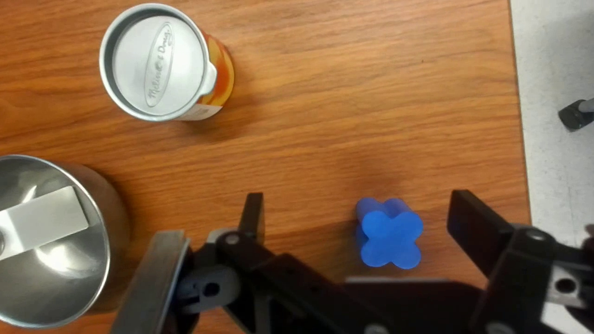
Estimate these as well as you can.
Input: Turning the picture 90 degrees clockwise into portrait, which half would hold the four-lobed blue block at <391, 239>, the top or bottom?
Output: Bottom.
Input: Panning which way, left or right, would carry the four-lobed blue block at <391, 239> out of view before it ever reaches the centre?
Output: Left.
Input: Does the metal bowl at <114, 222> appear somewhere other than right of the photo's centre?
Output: Yes.
